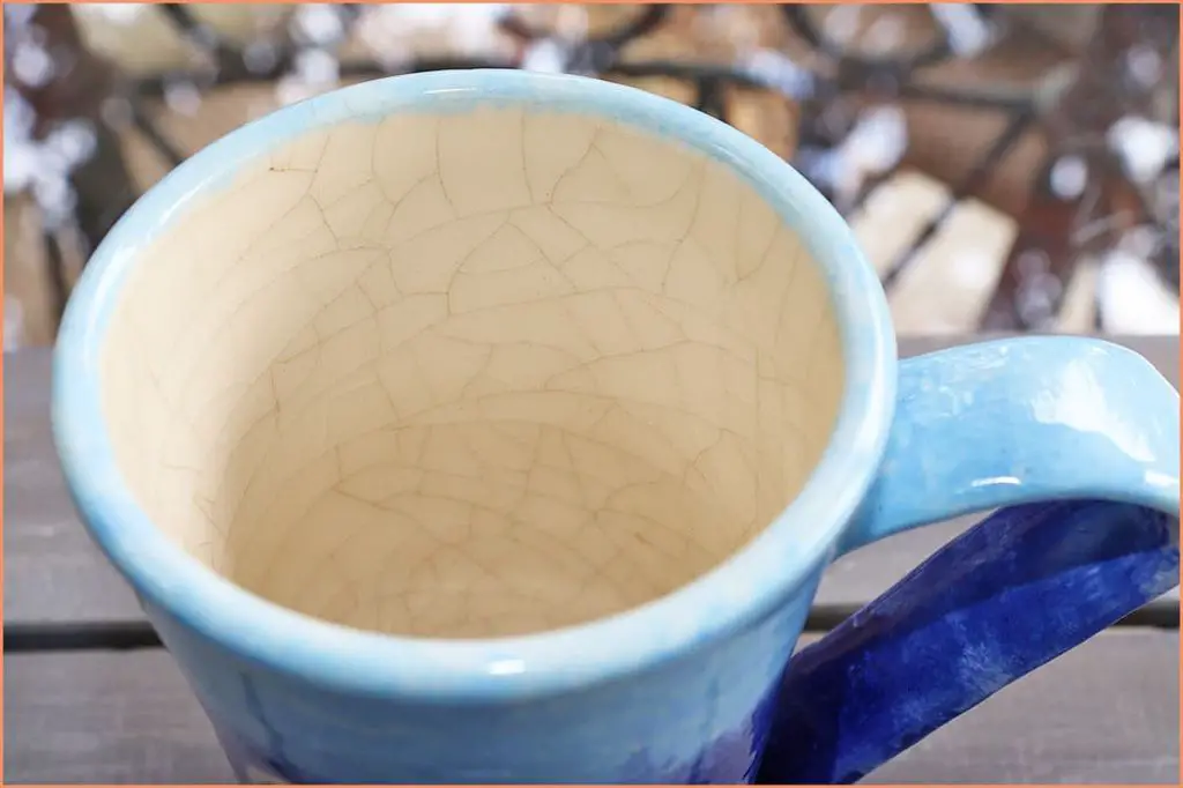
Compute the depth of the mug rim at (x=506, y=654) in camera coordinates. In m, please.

0.197

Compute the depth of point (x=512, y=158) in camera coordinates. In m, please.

0.251

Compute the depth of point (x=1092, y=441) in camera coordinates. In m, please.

0.219

